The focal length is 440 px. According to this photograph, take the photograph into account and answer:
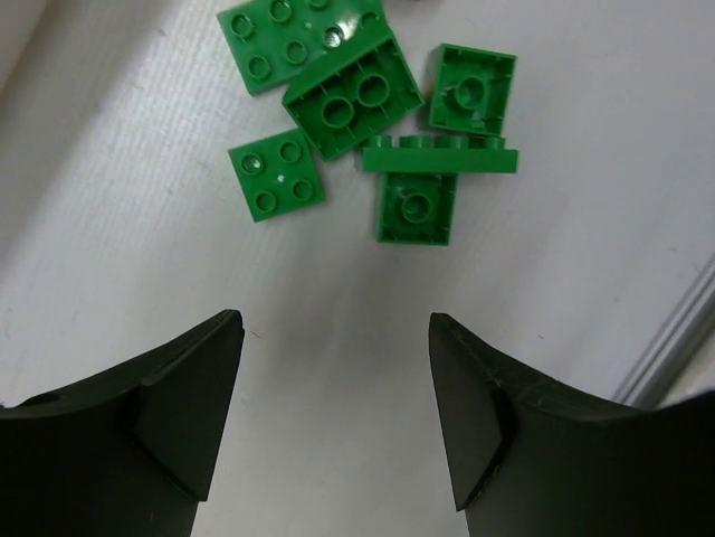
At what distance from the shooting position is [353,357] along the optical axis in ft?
0.749

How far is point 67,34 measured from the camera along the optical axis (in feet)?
0.568

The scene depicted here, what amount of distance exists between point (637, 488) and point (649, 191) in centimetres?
22.0

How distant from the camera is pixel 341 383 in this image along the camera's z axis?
0.232m

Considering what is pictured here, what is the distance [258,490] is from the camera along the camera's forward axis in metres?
0.246

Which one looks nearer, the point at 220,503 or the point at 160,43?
the point at 160,43

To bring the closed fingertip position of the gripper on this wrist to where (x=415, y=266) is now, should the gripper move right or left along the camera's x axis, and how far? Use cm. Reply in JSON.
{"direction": "right", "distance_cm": 3.8}

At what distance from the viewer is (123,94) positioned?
0.596 feet

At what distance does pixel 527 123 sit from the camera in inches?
7.99

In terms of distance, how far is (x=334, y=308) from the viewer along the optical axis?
0.719 ft

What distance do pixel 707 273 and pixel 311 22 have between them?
0.793 feet

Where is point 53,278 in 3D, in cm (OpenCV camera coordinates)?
(-13.6, 0.2, 20.0)

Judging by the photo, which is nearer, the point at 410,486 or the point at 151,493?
the point at 151,493

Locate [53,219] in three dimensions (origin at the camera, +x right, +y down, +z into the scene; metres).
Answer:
(-0.132, -0.023, 0.193)

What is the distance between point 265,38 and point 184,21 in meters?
0.035

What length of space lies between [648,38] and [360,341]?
0.195 meters

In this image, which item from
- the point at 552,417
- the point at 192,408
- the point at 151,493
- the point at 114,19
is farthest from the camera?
the point at 114,19

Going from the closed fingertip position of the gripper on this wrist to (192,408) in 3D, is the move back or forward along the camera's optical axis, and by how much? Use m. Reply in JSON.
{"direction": "back", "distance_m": 0.044}

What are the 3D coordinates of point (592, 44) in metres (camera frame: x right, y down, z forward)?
(0.110, -0.103, 0.196)

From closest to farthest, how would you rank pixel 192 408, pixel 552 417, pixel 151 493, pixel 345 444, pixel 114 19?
pixel 552 417
pixel 151 493
pixel 192 408
pixel 114 19
pixel 345 444

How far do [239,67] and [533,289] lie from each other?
6.90 inches

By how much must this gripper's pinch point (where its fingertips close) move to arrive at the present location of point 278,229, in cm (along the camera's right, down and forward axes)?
(-2.7, -3.7, 5.5)

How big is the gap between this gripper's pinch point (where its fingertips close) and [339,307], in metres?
0.070

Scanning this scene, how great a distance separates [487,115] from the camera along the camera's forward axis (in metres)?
0.183

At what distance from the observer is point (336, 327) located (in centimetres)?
22.2

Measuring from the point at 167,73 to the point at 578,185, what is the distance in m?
0.196

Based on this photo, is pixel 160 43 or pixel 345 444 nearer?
pixel 160 43
